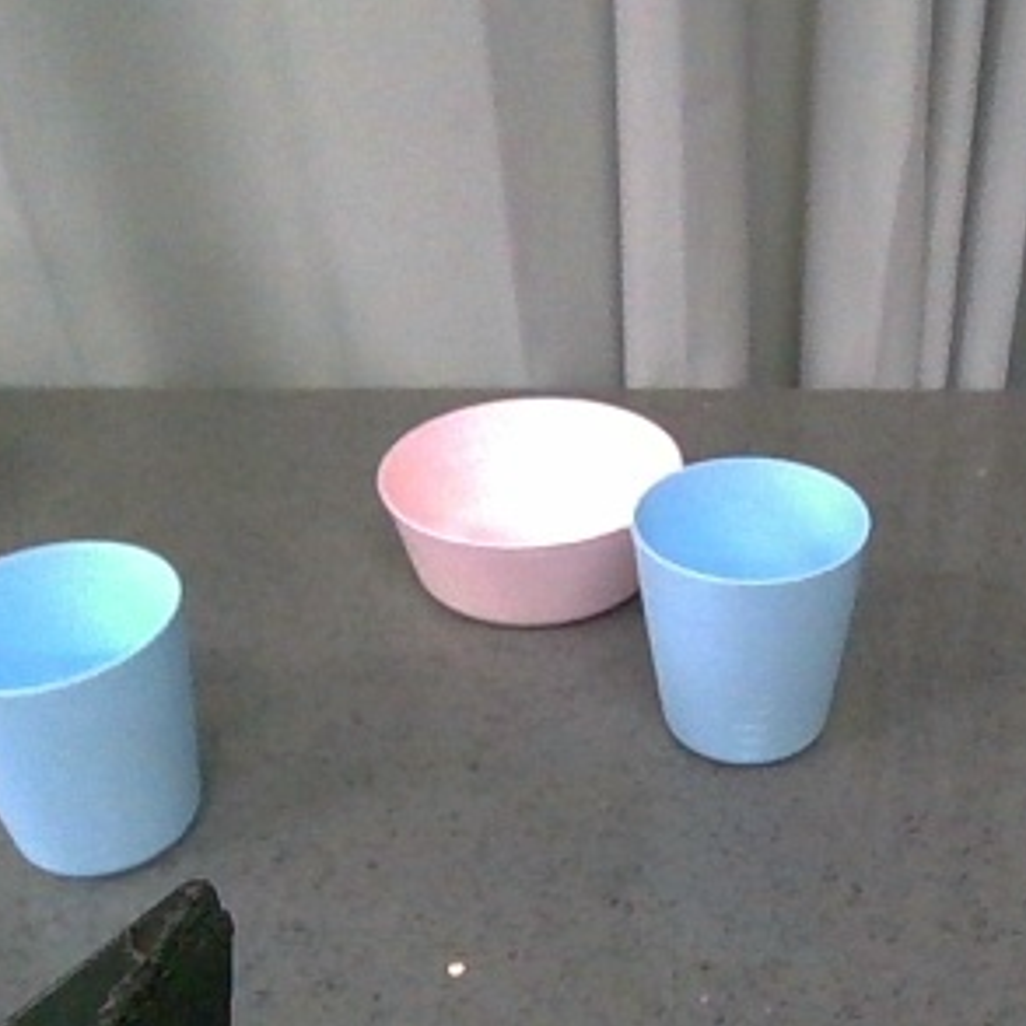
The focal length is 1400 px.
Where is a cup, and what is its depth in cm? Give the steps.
Position in the image: (50, 653)
Edges: (4, 554), (171, 841)
Apparent size = sqrt((171 - 4)**2 + (841 - 554)**2) = 332 px
True size ~ 10.2 cm
Distance = focal length * true size / apparent size = 1400 * 10.2 / 332 = 43.0 cm
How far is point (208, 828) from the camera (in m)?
0.445
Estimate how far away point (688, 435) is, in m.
0.678
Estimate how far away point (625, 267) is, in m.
0.690
